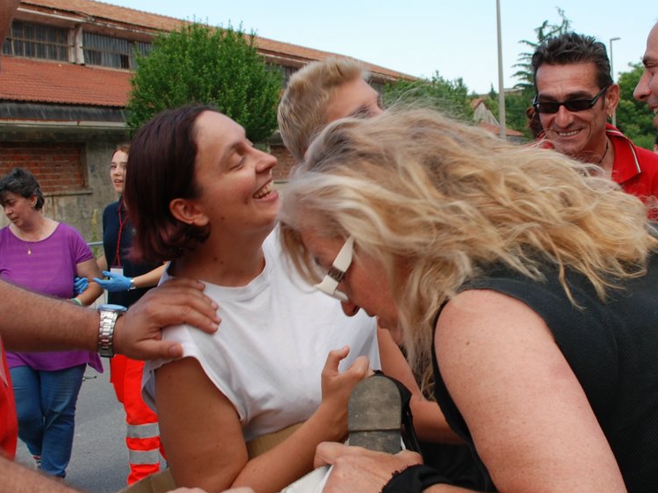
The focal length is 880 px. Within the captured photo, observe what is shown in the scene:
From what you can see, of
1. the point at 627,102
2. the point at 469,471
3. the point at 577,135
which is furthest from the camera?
the point at 627,102

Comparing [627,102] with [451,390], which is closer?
[451,390]

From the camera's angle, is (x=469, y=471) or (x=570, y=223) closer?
(x=570, y=223)

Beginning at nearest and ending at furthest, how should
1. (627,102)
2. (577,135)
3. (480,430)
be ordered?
(480,430)
(577,135)
(627,102)

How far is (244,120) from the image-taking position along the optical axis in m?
30.7

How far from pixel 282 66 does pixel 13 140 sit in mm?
19036

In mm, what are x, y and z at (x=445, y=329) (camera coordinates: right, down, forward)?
(187, 132, 1407)

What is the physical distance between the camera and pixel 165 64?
29.1 meters

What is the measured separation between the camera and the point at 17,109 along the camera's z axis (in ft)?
79.2

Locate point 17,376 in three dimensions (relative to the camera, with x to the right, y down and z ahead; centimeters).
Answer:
(-181, 77, 560)

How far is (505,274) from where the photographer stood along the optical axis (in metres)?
1.44

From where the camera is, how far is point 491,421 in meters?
1.32

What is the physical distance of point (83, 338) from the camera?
253 centimetres

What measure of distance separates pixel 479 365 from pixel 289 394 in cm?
102

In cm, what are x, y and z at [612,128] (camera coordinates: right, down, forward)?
(141, -59, 425)

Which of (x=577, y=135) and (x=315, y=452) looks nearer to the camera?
(x=315, y=452)

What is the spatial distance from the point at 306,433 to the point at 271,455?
112 mm

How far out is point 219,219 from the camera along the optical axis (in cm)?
245

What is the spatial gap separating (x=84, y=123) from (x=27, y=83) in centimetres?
303

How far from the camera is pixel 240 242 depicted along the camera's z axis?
8.15ft

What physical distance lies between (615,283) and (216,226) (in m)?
1.28

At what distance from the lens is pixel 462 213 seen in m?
1.55

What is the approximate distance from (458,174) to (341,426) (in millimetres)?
724
